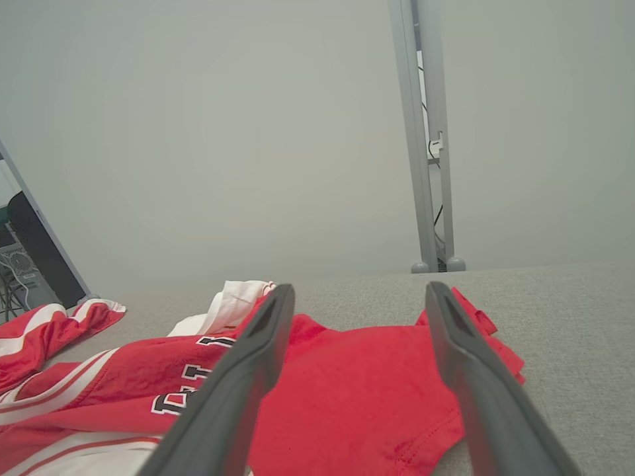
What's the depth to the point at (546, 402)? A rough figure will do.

185mm.

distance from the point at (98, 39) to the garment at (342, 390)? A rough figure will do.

819mm.

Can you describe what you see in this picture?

Red and white clothes, one with dark lettering, lie crumpled on a grey surface in front of a plain pale wall or panel, with two dark gripper fingers in the foreground.

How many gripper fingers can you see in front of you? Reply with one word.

Two

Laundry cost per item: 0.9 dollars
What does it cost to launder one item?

0.9 dollars

